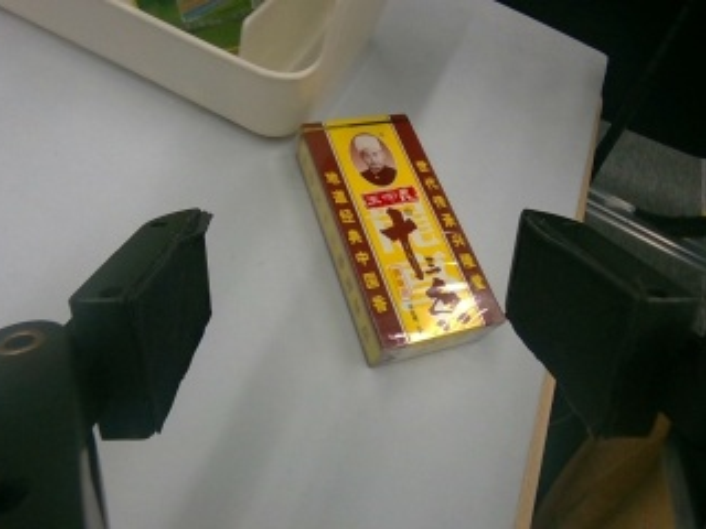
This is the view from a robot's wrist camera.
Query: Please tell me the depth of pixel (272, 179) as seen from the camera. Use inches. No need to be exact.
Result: It's about 10 inches away.
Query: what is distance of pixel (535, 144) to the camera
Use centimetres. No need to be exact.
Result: I'd estimate 31 centimetres.
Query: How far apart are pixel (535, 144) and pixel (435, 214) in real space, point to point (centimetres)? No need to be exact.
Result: It's about 12 centimetres.
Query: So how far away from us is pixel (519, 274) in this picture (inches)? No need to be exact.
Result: Close to 4 inches.
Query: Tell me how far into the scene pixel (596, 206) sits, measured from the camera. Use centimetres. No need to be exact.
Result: It's roughly 127 centimetres from the lens.
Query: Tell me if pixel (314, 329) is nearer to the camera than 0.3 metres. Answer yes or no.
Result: Yes
